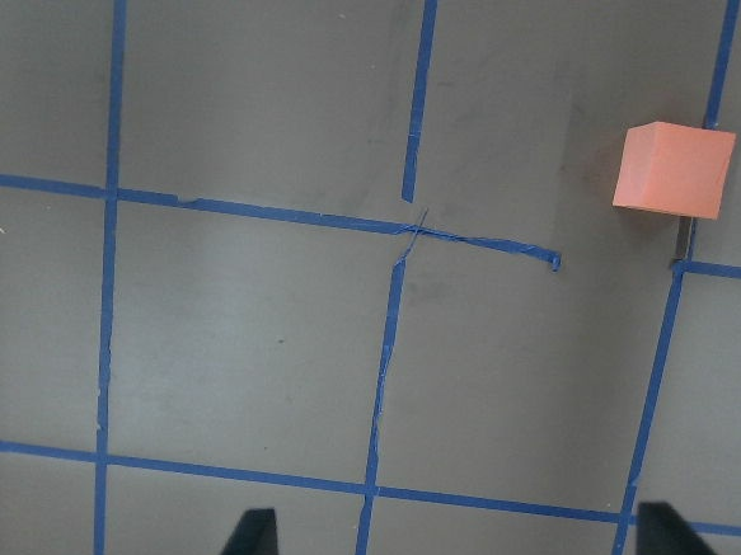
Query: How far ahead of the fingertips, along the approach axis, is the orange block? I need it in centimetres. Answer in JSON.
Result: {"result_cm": 28.4}
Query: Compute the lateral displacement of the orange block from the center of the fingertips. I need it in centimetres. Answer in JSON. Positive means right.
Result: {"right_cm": 17.8}
